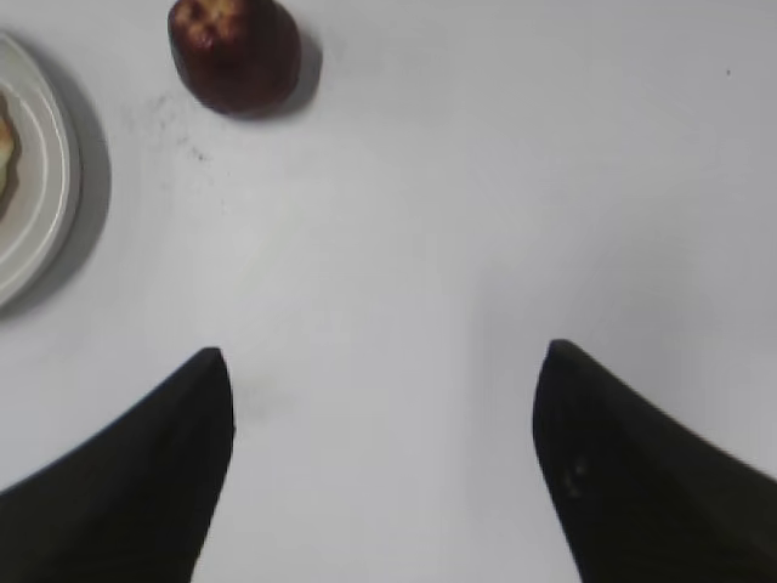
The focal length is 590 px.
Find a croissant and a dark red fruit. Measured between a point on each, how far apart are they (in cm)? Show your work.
Croissant: at (5, 152), depth ≈ 35.6 cm
Dark red fruit: at (233, 51), depth ≈ 29.9 cm
Gap in the image plane ≈ 15.5 cm
Depth gap = 35.6 - 29.9 = 5.7 cm
Straight-line distance = √(gap in the image plane² + depth gap²) = √(15.5² + 5.7²) = 16.5 cm
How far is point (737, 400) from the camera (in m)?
0.362
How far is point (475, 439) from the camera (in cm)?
36.9
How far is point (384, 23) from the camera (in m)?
0.369
